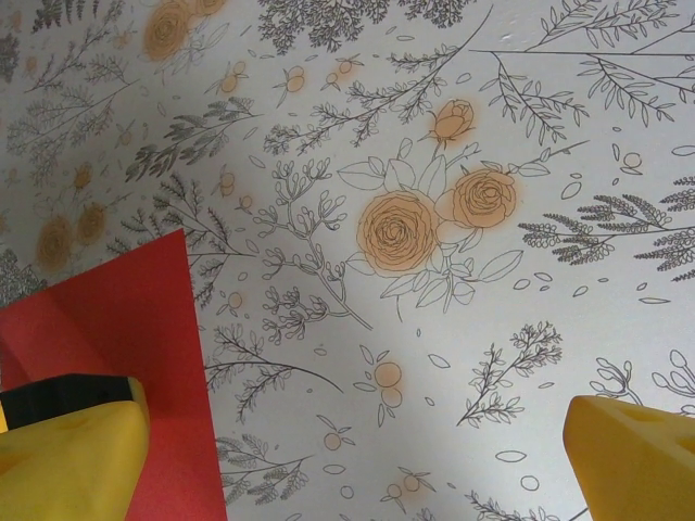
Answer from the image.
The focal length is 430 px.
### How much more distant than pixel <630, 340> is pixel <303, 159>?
2.7 in

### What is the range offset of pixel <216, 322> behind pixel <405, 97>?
1.2 in

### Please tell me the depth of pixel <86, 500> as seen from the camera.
2.9 in

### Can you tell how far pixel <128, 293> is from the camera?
10.5 in

